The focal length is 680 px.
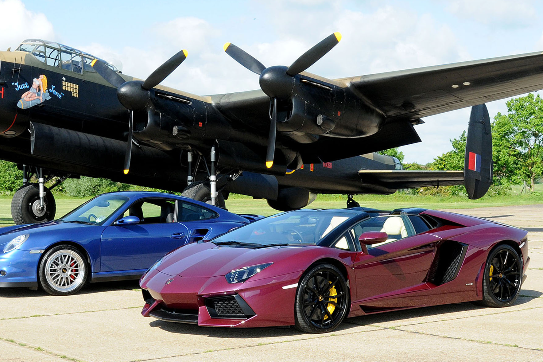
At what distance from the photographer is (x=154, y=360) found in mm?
5496

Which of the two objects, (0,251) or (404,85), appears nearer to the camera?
(0,251)

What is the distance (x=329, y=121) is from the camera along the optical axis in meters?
18.2

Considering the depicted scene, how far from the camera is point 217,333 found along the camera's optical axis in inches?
261

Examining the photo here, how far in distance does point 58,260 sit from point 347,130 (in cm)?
1127

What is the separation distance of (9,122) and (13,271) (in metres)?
11.6

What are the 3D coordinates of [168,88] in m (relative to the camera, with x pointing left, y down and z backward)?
(2.95, -2.64, -19.49)

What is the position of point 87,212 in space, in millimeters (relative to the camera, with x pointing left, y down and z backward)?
(2765, 478, -10216)

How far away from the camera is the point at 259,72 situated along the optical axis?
1896 cm

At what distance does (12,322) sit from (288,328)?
2917 mm

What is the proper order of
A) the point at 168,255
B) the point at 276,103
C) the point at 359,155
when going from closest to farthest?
the point at 168,255, the point at 276,103, the point at 359,155

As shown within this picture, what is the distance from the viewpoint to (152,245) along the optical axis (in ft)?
32.4

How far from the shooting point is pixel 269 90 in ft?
57.2

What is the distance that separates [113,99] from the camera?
20850 mm

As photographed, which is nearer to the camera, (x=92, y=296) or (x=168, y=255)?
(x=168, y=255)

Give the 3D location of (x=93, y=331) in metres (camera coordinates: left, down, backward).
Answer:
(1.74, 1.47, -6.69)

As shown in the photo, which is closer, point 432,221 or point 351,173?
point 432,221

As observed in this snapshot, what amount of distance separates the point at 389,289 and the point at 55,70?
50.6 ft

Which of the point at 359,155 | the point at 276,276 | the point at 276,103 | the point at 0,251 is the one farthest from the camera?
the point at 359,155

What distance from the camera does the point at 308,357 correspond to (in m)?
5.55

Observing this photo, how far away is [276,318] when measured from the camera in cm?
633

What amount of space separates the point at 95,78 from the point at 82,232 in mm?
12083

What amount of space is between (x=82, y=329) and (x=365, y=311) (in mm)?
2858
